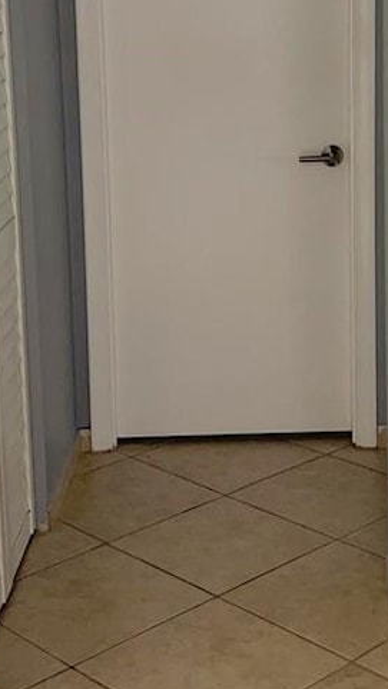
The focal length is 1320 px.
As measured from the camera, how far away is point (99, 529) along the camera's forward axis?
3828 mm

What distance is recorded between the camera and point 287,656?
3099mm

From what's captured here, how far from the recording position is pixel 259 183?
4.18 m

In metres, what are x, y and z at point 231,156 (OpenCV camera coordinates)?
(0.12, -0.60, 4.16)

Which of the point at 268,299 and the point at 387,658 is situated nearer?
the point at 387,658

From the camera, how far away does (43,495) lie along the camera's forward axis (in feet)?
12.5

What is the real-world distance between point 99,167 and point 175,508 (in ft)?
3.55

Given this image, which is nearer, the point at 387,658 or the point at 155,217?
the point at 387,658

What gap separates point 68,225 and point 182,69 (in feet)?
2.05

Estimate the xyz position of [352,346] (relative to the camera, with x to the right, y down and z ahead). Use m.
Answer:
(0.51, 0.01, 4.28)

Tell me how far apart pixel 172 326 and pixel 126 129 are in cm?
66

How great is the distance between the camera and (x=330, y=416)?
4.39m

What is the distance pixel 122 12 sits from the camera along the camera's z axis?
4.04m

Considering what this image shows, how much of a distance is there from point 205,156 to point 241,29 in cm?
42

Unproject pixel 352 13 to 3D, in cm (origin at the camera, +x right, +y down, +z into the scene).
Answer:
(49, -102, 397)

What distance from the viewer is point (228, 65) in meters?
4.08

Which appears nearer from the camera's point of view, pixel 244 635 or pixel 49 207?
pixel 244 635

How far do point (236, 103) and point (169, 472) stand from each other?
3.85 ft

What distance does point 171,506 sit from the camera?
3.96m

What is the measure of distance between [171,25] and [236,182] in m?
0.54

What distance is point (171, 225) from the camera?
4232 mm
